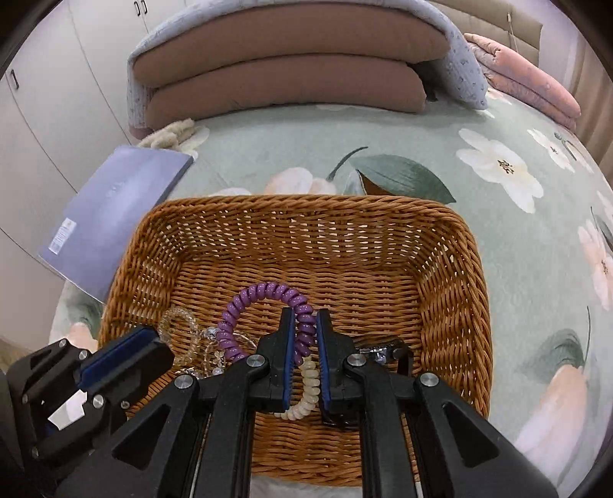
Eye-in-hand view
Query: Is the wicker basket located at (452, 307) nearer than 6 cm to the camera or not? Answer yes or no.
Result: No.
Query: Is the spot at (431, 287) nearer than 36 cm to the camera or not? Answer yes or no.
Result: Yes.
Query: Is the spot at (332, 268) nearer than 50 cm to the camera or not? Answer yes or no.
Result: Yes.
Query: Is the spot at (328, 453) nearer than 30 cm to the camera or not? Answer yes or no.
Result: Yes.
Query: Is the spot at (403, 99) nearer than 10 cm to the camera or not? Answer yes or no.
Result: No.
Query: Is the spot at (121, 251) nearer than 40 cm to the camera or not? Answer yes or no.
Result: Yes.
